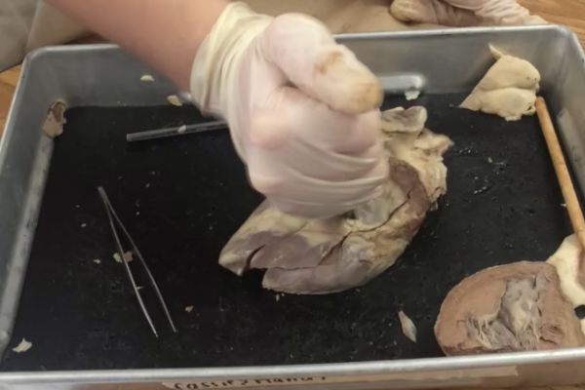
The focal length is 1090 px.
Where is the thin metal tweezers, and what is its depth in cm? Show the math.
Pixel: (127, 266)
Edge pixels: (99, 186), (174, 331)
Apparent size = sqrt((174 - 99)^2 + (331 - 186)^2) = 163 px
Physical size: about 10.5 cm
Distance from the camera = focal length * physical size / apparent size = 1090 * 10.5 / 163 = 70.2 cm
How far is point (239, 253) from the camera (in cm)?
65.9
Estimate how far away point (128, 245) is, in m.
0.694
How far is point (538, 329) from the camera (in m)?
0.615
